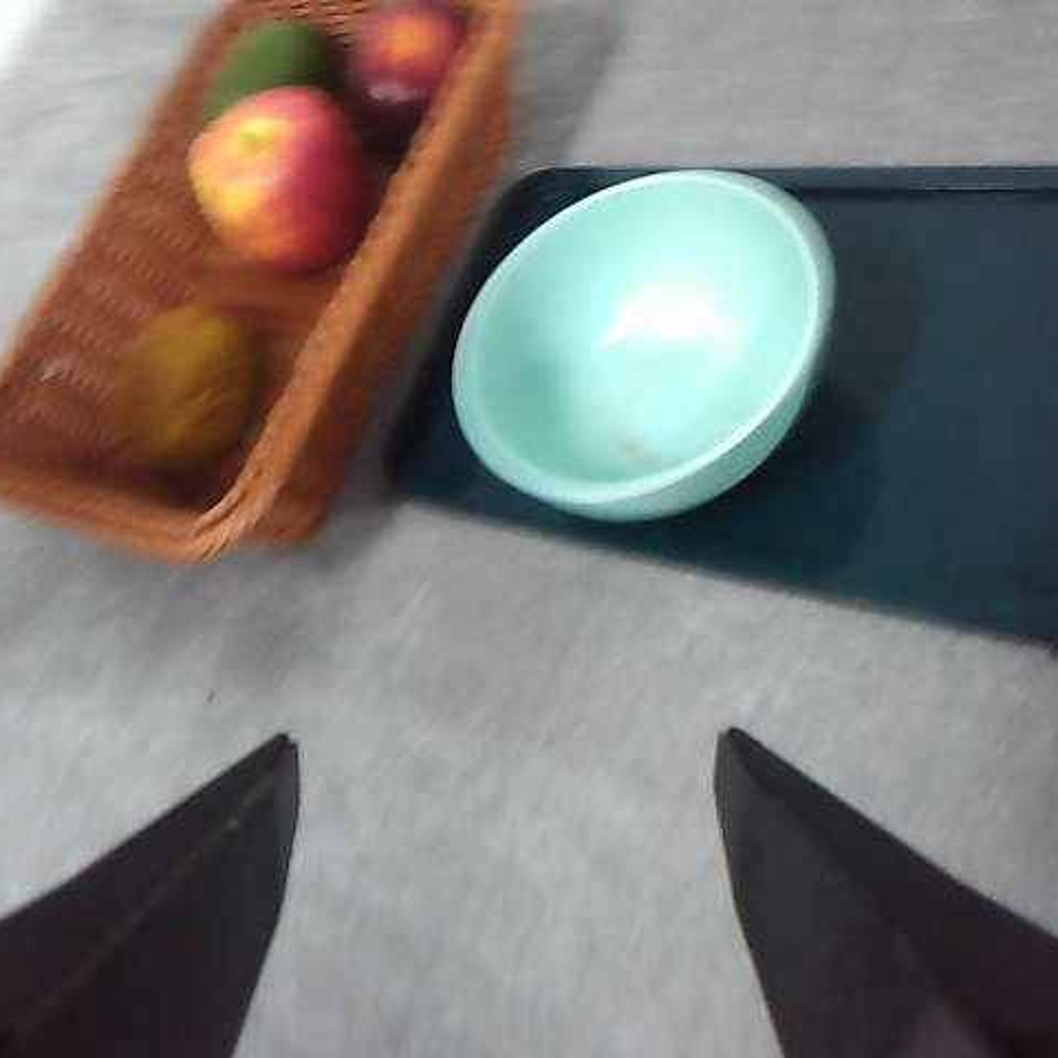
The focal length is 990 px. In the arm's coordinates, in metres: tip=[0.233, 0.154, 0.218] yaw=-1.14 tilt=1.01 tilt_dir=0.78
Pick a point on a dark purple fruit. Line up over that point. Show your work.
Dark purple fruit: pixel (408, 49)
Going straight down, the gripper lands at: (843, 970)
Error right in the image ≈ -0.099 m
Error up in the image ≈ 0.347 m
Image right, in the arm's axes = (cos(yaw), sin(yaw)) = (cos(-1.14), sin(-1.14)) = (0.418, -0.909)
Image up, in the arm's axes = (-sin(yaw), cos(yaw)) = (0.909, 0.418)
Move = error right × image right + error up × image up = -0.099 × (0.418, -0.909) + 0.347 × (0.909, 0.418) = (0.274, 0.235) m
Target = tip + move = (0.233, 0.154) + (0.274, 0.235) = (0.507, 0.389) m
Distance to move = √(0.274² + 0.235²) = 0.361 m
Lined up already (within 0.02 m)? 0.361 ≥ 0.02, so no
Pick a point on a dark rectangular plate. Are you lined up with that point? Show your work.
Dark rectangular plate: pixel (1015, 397)
Going straight down, the gripper lands at: (843, 970)
Error right in the image ≈ 0.081 m
Error up in the image ≈ 0.159 m
Image right, in the arm's axes = (cos(yaw), sin(yaw)) = (cos(-1.14), sin(-1.14)) = (0.418, -0.909)
Image up, in the arm's axes = (-sin(yaw), cos(yaw)) = (0.909, 0.418)
Move = error right × image right + error up × image up = 0.081 × (0.418, -0.909) + 0.159 × (0.909, 0.418) = (0.178, -0.007) m
Target = tip + move = (0.233, 0.154) + (0.178, -0.007) = (0.411, 0.147) m
Distance to move = √(0.178² + (-0.007)²) = 0.178 m
Lined up (within 0.02 m)? 0.178 ≥ 0.02, so no
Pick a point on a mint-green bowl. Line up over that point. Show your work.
Mint-green bowl: pixel (644, 340)
Going straight down, the gripper lands at: (843, 970)
Error right in the image ≈ -0.031 m
Error up in the image ≈ 0.217 m
Image right, in the arm's axes = (cos(yaw), sin(yaw)) = (cos(-1.14), sin(-1.14)) = (0.418, -0.909)
Image up, in the arm's axes = (-sin(yaw), cos(yaw)) = (0.909, 0.418)
Move = error right × image right + error up × image up = -0.031 × (0.418, -0.909) + 0.217 × (0.909, 0.418) = (0.184, 0.119) m
Target = tip + move = (0.233, 0.154) + (0.184, 0.119) = (0.417, 0.273) m
Distance to move = √(0.184² + 0.119²) = 0.219 m
Lined up already (within 0.02 m)? 0.219 ≥ 0.02, so no
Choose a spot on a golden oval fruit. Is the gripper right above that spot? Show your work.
Golden oval fruit: pixel (192, 382)
Going straight down, the gripper lands at: (843, 970)
Error right in the image ≈ -0.220 m
Error up in the image ≈ 0.237 m
Image right, in the arm's axes = (cos(yaw), sin(yaw)) = (cos(-1.14), sin(-1.14)) = (0.418, -0.909)
Image up, in the arm's axes = (-sin(yaw), cos(yaw)) = (0.909, 0.418)
Move = error right × image right + error up × image up = -0.220 × (0.418, -0.909) + 0.237 × (0.909, 0.418) = (0.123, 0.299) m
Target = tip + move = (0.233, 0.154) + (0.123, 0.299) = (0.356, 0.453) m
Distance to move = √(0.123² + 0.299²) = 0.323 m
Lined up (within 0.02 m)? 0.323 ≥ 0.02, so no
